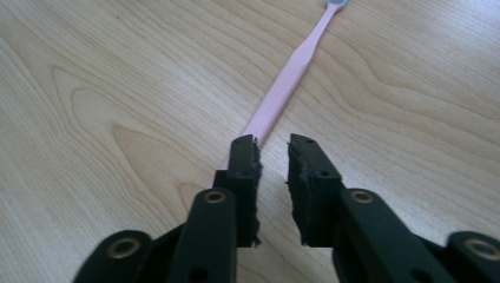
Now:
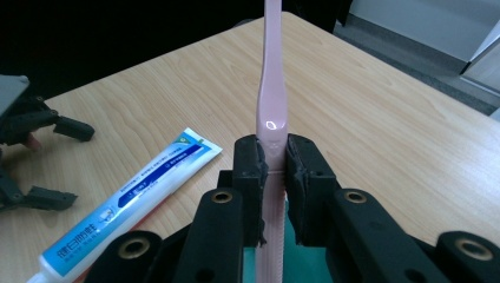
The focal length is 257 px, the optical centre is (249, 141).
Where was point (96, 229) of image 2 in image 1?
out of view
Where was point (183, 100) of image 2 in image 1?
out of view
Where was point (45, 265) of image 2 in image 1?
out of view
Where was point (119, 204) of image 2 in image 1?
out of view
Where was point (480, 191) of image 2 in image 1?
out of view
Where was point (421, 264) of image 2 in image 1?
on the gripper
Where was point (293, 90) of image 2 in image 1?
out of view
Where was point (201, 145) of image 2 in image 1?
out of view
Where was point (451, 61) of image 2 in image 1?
out of view
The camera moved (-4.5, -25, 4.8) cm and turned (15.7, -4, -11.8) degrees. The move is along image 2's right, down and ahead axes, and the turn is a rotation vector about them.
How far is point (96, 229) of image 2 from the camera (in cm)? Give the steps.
Match in image 1: out of view, so can't triangulate
Estimated depth ≈ 22.5 cm
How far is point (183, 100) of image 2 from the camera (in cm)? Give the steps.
Match in image 1: out of view, so can't triangulate
Estimated depth ≈ 37.4 cm
